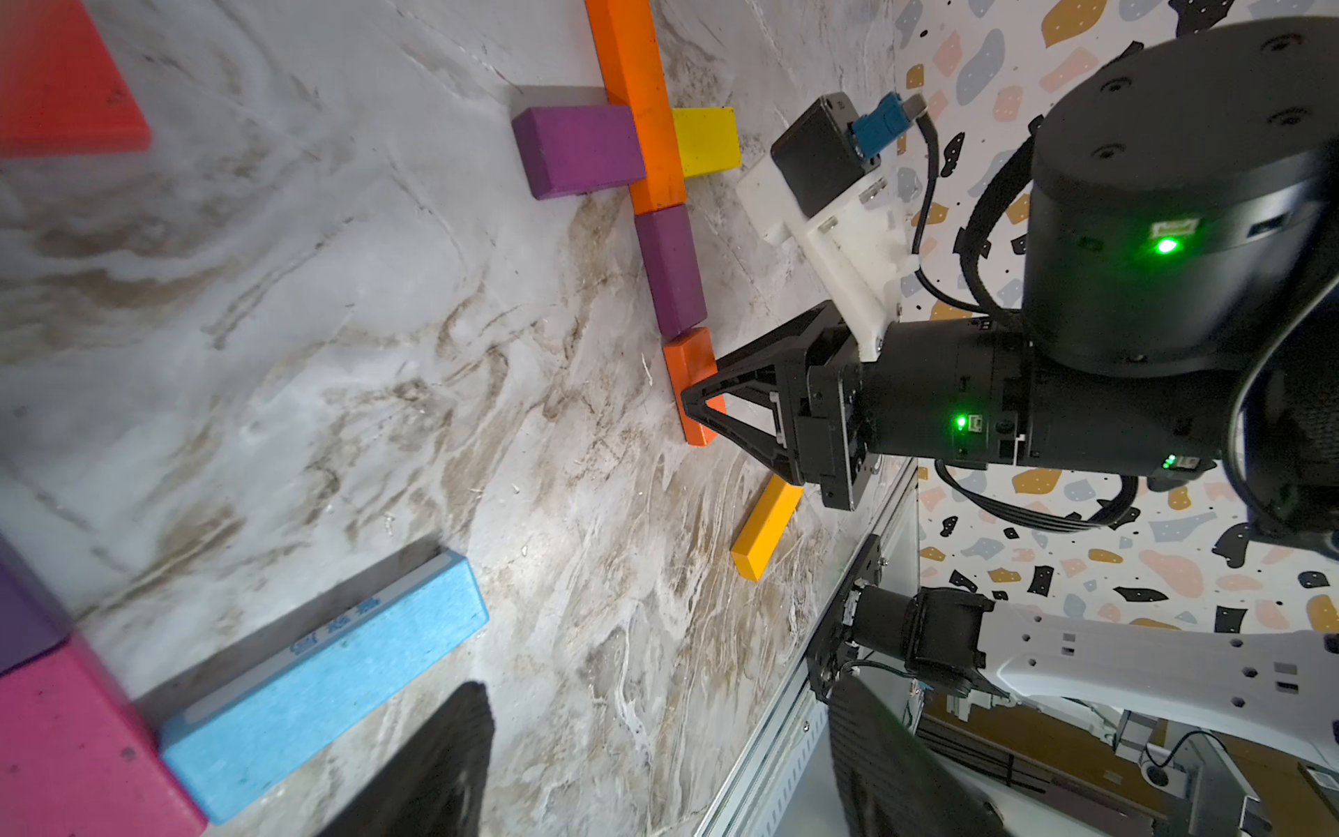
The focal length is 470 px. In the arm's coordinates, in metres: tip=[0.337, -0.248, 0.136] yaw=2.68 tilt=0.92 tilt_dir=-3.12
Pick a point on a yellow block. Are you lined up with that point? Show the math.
Yellow block: at (708, 140)
Going straight down, the gripper lands at: (421, 567)
Gap right in the image ~ 0.158 m
Gap up in the image ~ 0.188 m
Image right, in the arm's axes = (cos(yaw), sin(yaw)) = (cos(2.68), sin(2.68)) = (-0.895, 0.445)
Image up, in the arm's axes = (-sin(yaw), cos(yaw)) = (-0.445, -0.895)
Move = gap right * image right + gap up * image up = 0.158 * (-0.895, 0.445) + 0.188 * (-0.445, -0.895) = (-0.225, -0.098) m
Target = tip + move = (0.337, -0.248) + (-0.225, -0.098) = (0.112, -0.346) m
Length of the move = sqrt((-0.225)**2 + (-0.098)**2) = 0.245 m
Lined up (within 0.02 m)? 0.245 >= 0.02, so no
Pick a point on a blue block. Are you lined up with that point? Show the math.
Blue block: at (326, 672)
Going straight down, the gripper lands at: (421, 567)
Gap right in the image ~ -0.032 m
Gap up in the image ~ -0.021 m
Image right, in the arm's axes = (cos(yaw), sin(yaw)) = (cos(2.68), sin(2.68)) = (-0.895, 0.445)
Image up, in the arm's axes = (-sin(yaw), cos(yaw)) = (-0.445, -0.895)
Move = gap right * image right + gap up * image up = -0.032 * (-0.895, 0.445) + (-0.021) * (-0.445, -0.895) = (0.038, 0.005) m
Target = tip + move = (0.337, -0.248) + (0.038, 0.005) = (0.375, -0.243) m
Length of the move = sqrt(0.038**2 + 0.005**2) = 0.038 m
Lined up (within 0.02 m)? 0.038 >= 0.02, so no
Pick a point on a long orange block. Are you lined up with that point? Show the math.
Long orange block: at (637, 102)
Going straight down, the gripper lands at: (421, 567)
Gap right in the image ~ 0.102 m
Gap up in the image ~ 0.185 m
Image right, in the arm's axes = (cos(yaw), sin(yaw)) = (cos(2.68), sin(2.68)) = (-0.895, 0.445)
Image up, in the arm's axes = (-sin(yaw), cos(yaw)) = (-0.445, -0.895)
Move = gap right * image right + gap up * image up = 0.102 * (-0.895, 0.445) + 0.185 * (-0.445, -0.895) = (-0.174, -0.120) m
Target = tip + move = (0.337, -0.248) + (-0.174, -0.120) = (0.163, -0.368) m
Length of the move = sqrt((-0.174)**2 + (-0.120)**2) = 0.211 m
Lined up (within 0.02 m)? 0.211 >= 0.02, so no
